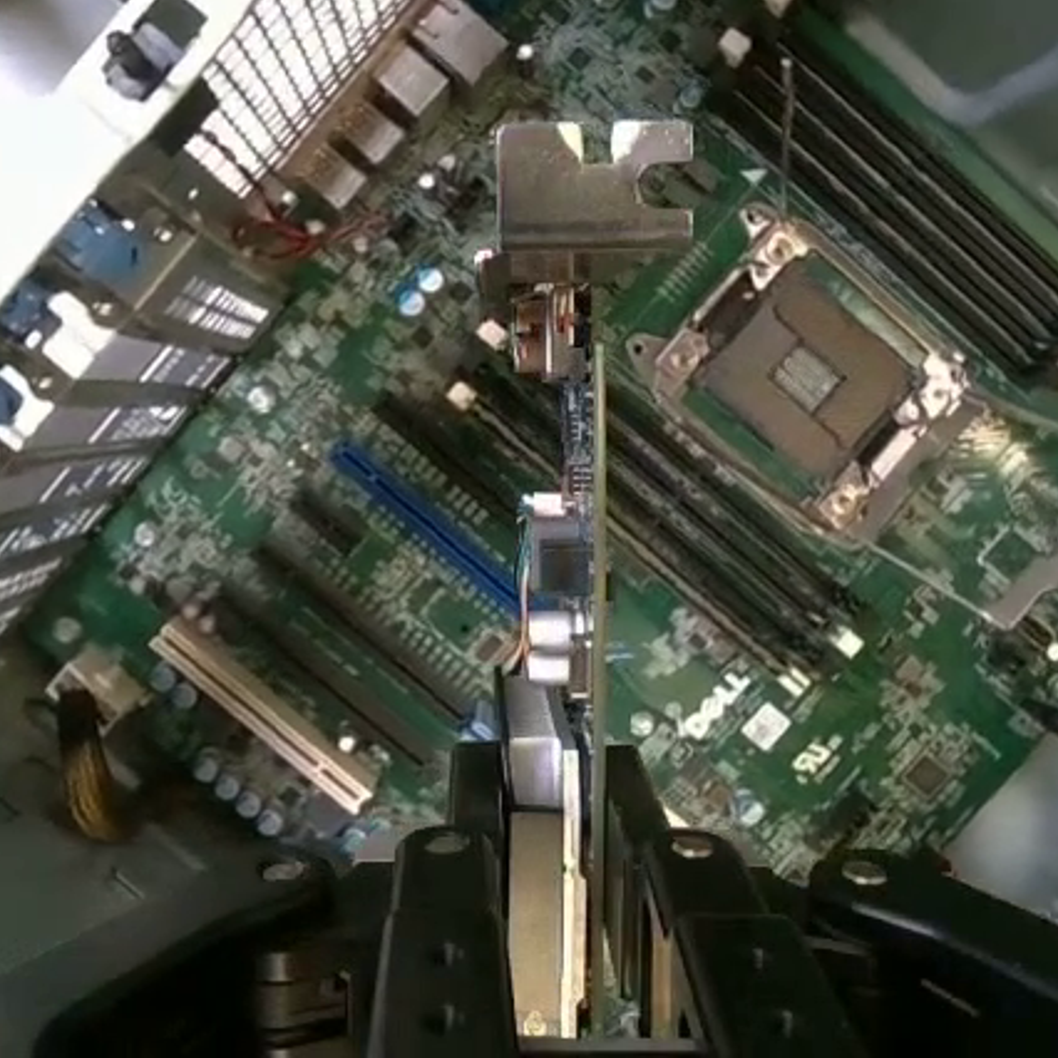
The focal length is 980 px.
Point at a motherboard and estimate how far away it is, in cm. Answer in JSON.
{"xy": [917, 468], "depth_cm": 31.3}
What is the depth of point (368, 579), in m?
0.320
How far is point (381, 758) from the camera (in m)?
0.320
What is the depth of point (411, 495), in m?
0.315
